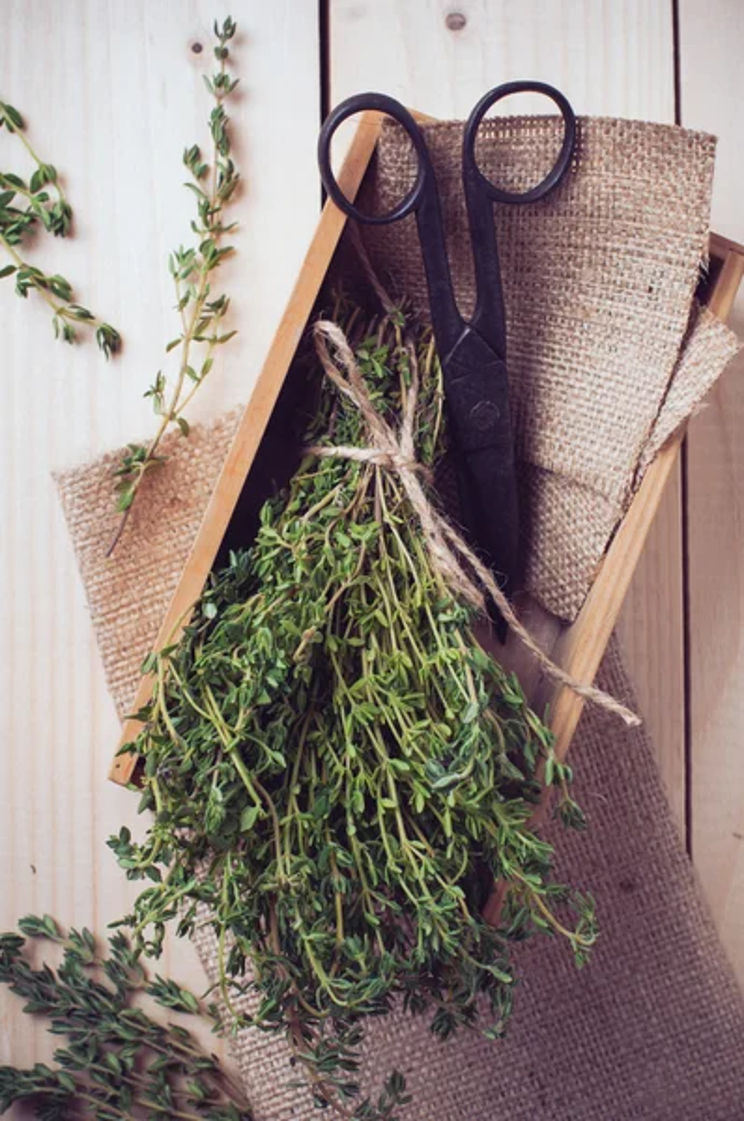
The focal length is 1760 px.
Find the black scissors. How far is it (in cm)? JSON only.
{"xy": [457, 333], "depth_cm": 55.0}
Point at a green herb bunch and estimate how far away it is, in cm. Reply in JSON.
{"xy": [191, 286], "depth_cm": 64.0}
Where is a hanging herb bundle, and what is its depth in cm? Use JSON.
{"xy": [346, 759], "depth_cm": 51.1}
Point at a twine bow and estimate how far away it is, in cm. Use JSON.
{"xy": [429, 518], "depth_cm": 53.4}
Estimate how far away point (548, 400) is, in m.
0.577
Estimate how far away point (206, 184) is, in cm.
64.3
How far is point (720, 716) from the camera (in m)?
0.648
